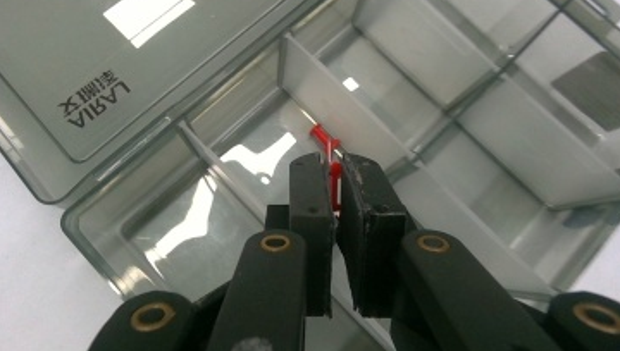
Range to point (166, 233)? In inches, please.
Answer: Approximately 6.0 inches.
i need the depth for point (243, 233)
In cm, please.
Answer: Point (243, 233) sits about 15.7 centimetres away.
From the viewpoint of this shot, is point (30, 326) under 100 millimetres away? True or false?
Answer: false
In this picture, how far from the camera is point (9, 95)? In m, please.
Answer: I'd say 0.152 metres.
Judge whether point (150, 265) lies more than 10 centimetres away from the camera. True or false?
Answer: true
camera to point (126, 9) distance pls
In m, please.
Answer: Point (126, 9) sits about 0.172 metres away.
